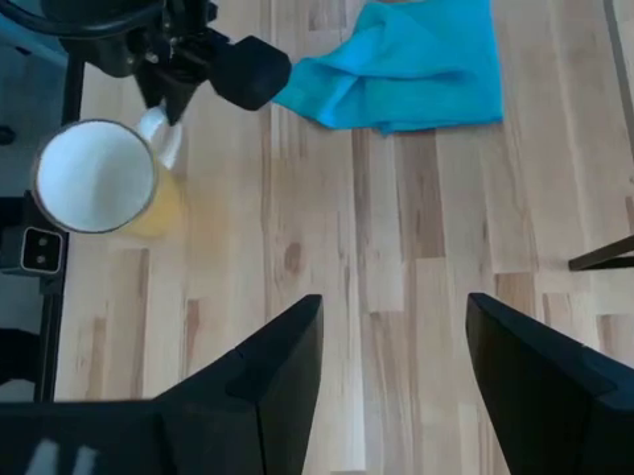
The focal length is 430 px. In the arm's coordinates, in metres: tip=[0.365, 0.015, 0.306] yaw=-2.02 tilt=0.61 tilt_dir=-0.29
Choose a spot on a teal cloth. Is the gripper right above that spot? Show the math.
Teal cloth: at (408, 78)
Where the gripper would land: (408, 335)
Gap right in the picture ≈ 0.006 m
Gap up in the picture ≈ 0.261 m
Picture right, in the arm's axes = (cos(yaw), sin(yaw)) = (cos(-2.02), sin(-2.02)) = (-0.434, -0.901)
Picture up, in the arm's axes = (-sin(yaw), cos(yaw)) = (0.901, -0.434)
Move = gap right × picture right + gap up × picture up = 0.006 × (-0.434, -0.901) + 0.261 × (0.901, -0.434) = (0.233, -0.119) m
New position = tip + move = (0.365, 0.015) + (0.233, -0.119) = (0.598, -0.104) m
Distance to move = √(0.233² + (-0.119)²) = 0.262 m
Lined up (within 0.02 m)? 0.262 ≥ 0.02, so no
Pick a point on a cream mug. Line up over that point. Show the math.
Cream mug: at (106, 189)
Where the gripper would land: (408, 335)
Gap right in the picture ≈ -0.248 m
Gap up in the picture ≈ 0.116 m
Picture right, in the arm's axes = (cos(yaw), sin(yaw)) = (cos(-2.02), sin(-2.02)) = (-0.434, -0.901)
Picture up, in the arm's axes = (-sin(yaw), cos(yaw)) = (0.901, -0.434)
Move = gap right × picture right + gap up × picture up = -0.248 × (-0.434, -0.901) + 0.116 × (0.901, -0.434) = (0.212, 0.173) m
New position = tip + move = (0.365, 0.015) + (0.212, 0.173) = (0.577, 0.188) m
Distance to move = √(0.212² + 0.173²) = 0.274 m
Already lined up (within 0.02 m)? 0.274 ≥ 0.02, so no
